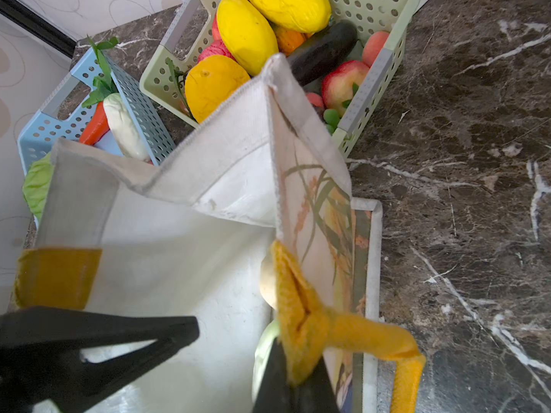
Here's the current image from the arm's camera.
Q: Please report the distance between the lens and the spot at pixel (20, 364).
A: Around 122 millimeters
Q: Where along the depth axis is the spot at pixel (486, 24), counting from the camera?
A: Around 266 millimeters
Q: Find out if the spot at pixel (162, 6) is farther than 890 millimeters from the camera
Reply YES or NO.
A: NO
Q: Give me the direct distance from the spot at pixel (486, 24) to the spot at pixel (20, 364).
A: Around 454 millimeters
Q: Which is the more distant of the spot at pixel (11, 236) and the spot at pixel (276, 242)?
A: The spot at pixel (11, 236)
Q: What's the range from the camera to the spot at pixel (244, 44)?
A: Around 290 millimeters
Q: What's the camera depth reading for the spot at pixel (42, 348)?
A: Around 123 millimeters
